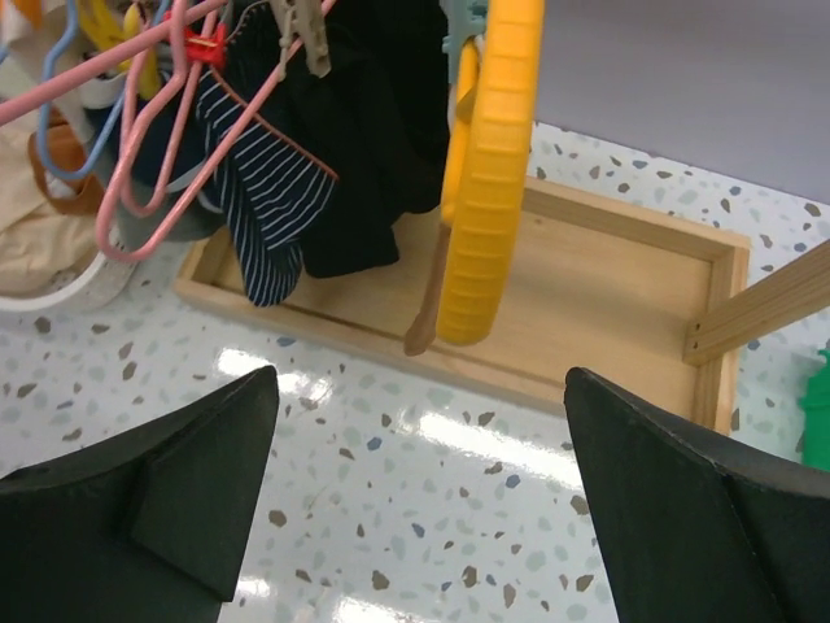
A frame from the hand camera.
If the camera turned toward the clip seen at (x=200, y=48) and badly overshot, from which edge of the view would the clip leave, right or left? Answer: Right.
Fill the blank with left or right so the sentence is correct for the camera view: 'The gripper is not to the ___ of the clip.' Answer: Left.
